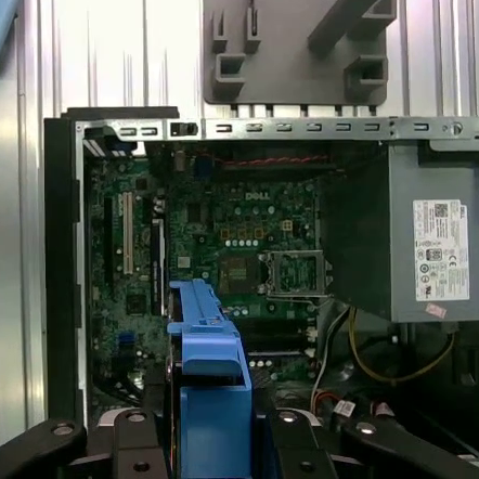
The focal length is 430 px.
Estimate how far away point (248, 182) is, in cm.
46.1
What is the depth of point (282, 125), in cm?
31.1
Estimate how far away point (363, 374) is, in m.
0.468
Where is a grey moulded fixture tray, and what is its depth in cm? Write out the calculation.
Location: (295, 26)
Edge pixels: (204, 31), (384, 31)
Apparent span = 384 - 204 = 180 px
True span ≈ 20.1 cm
Depth = focal length · true span / apparent span = 430 · 20.1 / 180 = 48.0 cm
